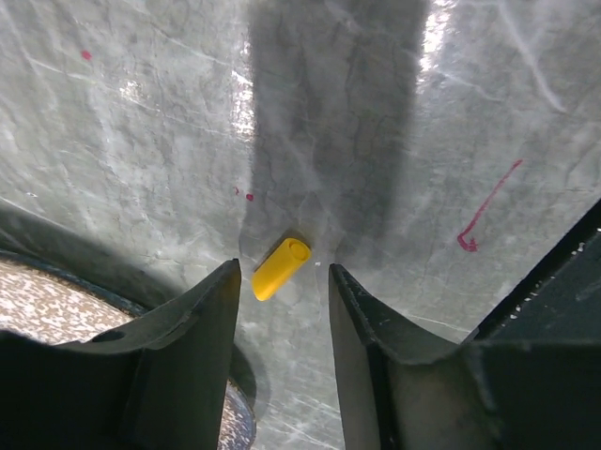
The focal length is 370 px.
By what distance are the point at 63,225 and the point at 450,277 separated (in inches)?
6.63

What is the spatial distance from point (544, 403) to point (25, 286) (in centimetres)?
21.5

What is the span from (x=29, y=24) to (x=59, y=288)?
0.380ft

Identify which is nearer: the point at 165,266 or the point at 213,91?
the point at 213,91

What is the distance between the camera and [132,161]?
0.440 ft

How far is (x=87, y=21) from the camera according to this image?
0.342 ft

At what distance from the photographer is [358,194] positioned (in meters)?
0.131

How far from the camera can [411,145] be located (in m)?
0.116

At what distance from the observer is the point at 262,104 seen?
0.114 metres

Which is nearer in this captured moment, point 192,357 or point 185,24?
point 192,357

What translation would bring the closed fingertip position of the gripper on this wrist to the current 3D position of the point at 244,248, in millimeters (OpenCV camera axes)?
(-17, -9, 6)

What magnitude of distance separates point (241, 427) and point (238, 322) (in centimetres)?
9.5

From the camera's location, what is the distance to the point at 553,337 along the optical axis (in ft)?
0.540

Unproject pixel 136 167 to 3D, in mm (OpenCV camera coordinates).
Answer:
(-60, -22, 135)

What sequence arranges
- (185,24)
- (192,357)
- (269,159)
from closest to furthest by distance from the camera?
(192,357) → (185,24) → (269,159)

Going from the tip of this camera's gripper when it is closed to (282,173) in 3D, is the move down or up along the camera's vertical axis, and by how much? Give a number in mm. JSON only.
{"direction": "up", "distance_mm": 36}

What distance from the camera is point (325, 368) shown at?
0.212 m

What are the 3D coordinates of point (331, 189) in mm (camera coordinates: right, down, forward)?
(11, -13, 131)

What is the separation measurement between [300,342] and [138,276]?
89 millimetres

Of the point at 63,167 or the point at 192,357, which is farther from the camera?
the point at 63,167

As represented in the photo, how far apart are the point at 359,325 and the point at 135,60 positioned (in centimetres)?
10.0

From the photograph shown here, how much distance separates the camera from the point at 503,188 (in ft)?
0.400

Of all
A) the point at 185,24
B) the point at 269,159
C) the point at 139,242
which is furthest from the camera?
the point at 139,242

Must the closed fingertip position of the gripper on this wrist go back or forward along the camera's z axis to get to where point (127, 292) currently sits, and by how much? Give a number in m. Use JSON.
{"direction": "forward", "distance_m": 0.038}

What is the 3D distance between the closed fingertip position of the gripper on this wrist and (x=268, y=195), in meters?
0.033

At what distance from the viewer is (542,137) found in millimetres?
109

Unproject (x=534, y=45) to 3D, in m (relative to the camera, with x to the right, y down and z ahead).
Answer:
(0.061, -0.047, 0.094)
